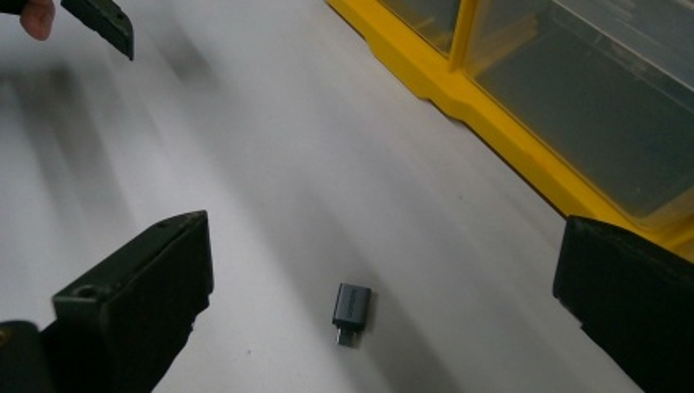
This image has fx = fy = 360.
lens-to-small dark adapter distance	6 inches
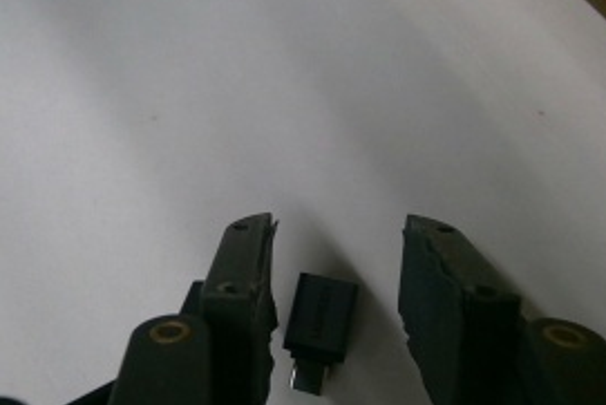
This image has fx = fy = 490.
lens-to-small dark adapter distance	4 inches
